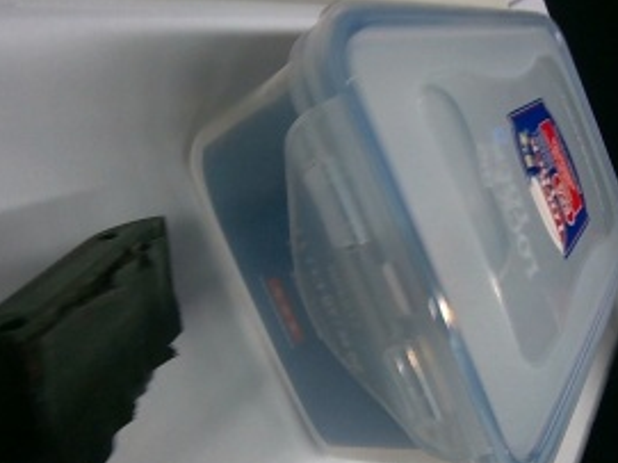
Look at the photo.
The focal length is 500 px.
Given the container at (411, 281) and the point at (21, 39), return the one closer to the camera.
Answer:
container at (411, 281)
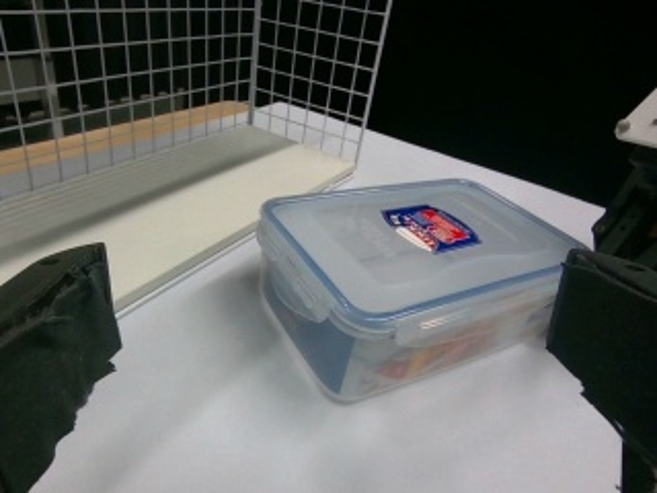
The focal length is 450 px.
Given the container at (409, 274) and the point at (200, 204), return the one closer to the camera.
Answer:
container at (409, 274)
